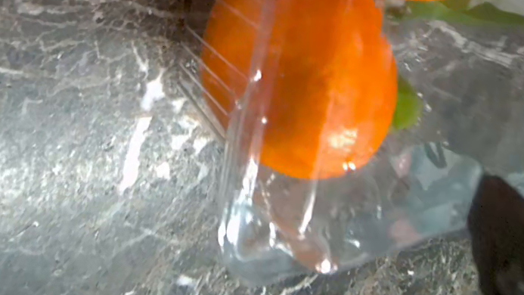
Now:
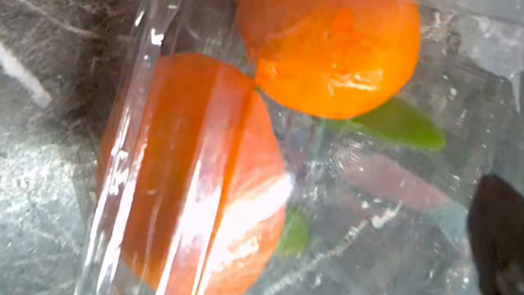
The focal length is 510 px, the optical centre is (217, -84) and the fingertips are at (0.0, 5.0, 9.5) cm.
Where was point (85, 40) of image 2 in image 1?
[15, 81]
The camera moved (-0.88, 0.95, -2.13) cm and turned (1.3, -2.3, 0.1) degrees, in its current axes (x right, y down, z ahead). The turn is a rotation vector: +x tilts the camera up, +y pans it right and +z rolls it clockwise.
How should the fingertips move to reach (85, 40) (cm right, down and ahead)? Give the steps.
In image 1: (15, 81)
Lens distortion: small
Corrected for the turn = (15, 81) rotated by (-1.3, 2.3, -0.1) degrees = (37, 92)
Disparity in y = 92 - 40 = 52 px
Pixels from centre = 92 - (-84) = 176 px
Depth = (focal length * move down - pixels from centre * move ahead) / disparity = (510 * 0.95 - 176 * (-2.13)) / 52 = (484.5 - (-374.88)) / 52 = 859.38 / 52 = 16.5 cm
Right of the camera: about -4.2 cm
Down from the camera: about 3.8 cm
Offset = (right, down, depth) - fingertips = (-4.2, 3.8, 16.5) - (0.0, 5.0, 9.5) = (-4.2, -1.2, 7.0) cm
If I closed now, would that point be between the fingertips? no
